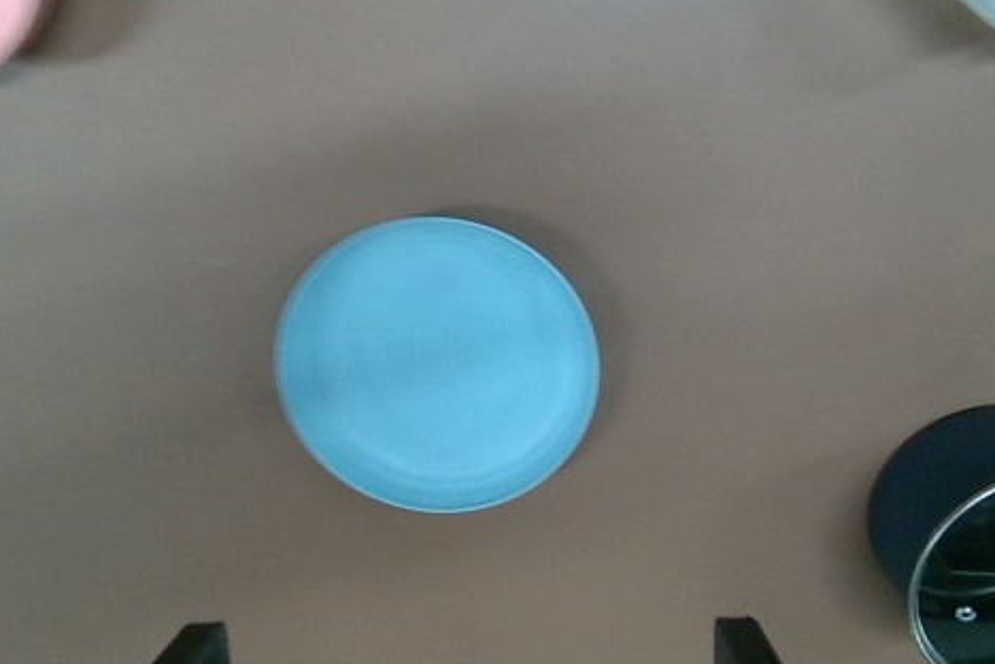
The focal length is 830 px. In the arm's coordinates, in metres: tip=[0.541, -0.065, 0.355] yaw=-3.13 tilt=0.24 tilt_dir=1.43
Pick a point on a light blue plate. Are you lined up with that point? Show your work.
Light blue plate: at (436, 360)
Spot straight below the gripper: (526, 224)
Gap right in the picture: about -0.059 m
Gap up in the picture: about -0.088 m
Picture right, in the arm's axes = (cos(yaw), sin(yaw)) = (cos(-3.13), sin(-3.13)) = (-1.000, -0.012)
Picture up, in the arm's axes = (-sin(yaw), cos(yaw)) = (0.012, -1.000)
Move = gap right * picture right + gap up * picture up = -0.059 * (-1.000, -0.012) + (-0.088) * (0.012, -1.000) = (0.058, 0.089) m
Goal = tip + move = (0.541, -0.065) + (0.058, 0.089) = (0.599, 0.024) m
Distance to move = sqrt(0.058^2 + 0.089^2) = 0.106 m
Lined up (within 0.02 m)? 0.106 >= 0.02, so no
